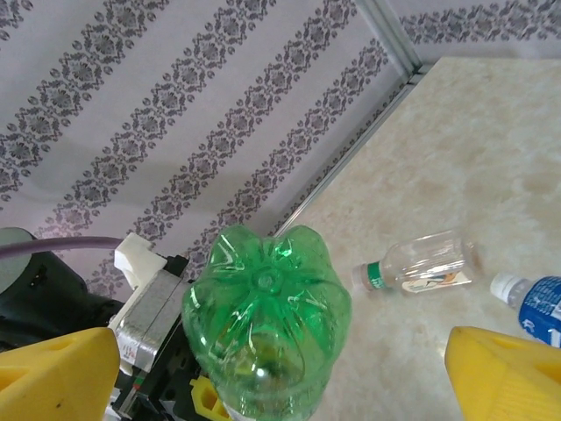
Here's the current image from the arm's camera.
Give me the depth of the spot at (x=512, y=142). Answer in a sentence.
The estimated depth of the spot at (x=512, y=142) from the camera is 19.3 inches.
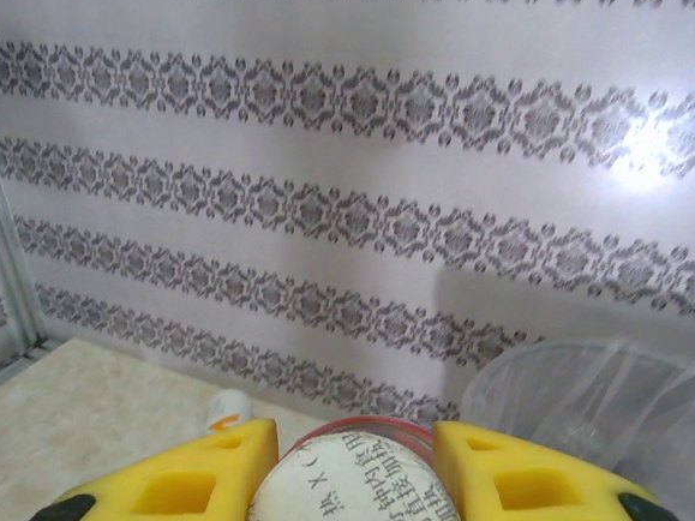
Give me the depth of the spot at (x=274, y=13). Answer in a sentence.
The estimated depth of the spot at (x=274, y=13) from the camera is 19.6 inches.
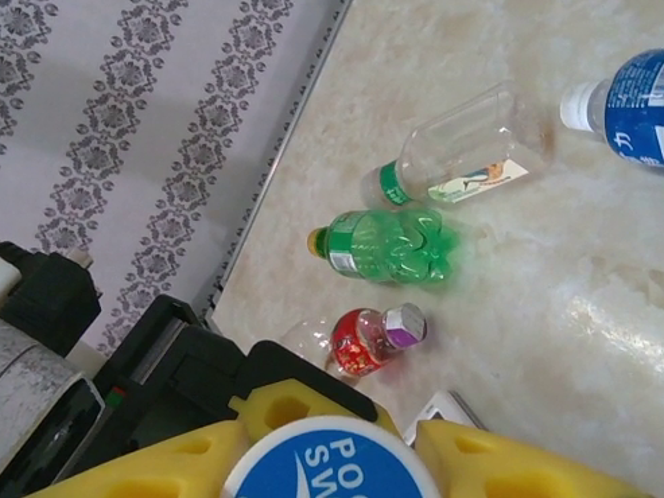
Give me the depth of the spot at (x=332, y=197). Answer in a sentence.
The estimated depth of the spot at (x=332, y=197) from the camera is 23.5 inches.
